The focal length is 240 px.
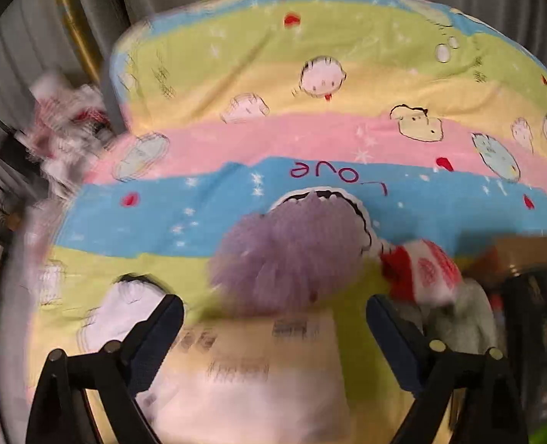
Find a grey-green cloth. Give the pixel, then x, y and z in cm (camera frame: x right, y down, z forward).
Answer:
(465,319), at (12.0, 5.9, 10.1)

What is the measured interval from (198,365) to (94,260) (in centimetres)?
21.6

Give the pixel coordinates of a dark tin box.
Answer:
[537, 288]

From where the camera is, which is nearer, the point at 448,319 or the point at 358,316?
the point at 448,319

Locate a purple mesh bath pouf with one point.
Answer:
(289, 253)

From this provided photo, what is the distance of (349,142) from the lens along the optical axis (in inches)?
10.39

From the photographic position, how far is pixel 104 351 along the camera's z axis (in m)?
0.057

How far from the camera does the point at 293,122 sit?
306 millimetres

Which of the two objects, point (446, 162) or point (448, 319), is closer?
point (448, 319)

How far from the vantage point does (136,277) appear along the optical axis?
0.678ft

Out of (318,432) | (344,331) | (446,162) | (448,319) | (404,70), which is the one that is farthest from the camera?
(404,70)

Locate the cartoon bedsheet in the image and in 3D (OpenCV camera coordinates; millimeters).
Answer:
[239, 142], at (-45, -104, 295)

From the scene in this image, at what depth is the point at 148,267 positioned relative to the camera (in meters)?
0.212

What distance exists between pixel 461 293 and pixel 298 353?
0.110 m

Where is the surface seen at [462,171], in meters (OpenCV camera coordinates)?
(0.237, -0.067, 0.221)

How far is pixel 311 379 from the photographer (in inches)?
4.09

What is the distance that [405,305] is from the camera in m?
0.129

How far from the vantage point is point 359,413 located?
12.2 centimetres

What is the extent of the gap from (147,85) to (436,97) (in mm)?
491

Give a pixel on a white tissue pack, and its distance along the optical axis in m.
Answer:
(254,372), 0.111 m

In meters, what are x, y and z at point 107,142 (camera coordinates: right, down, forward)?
(-0.388, -0.191, 0.427)
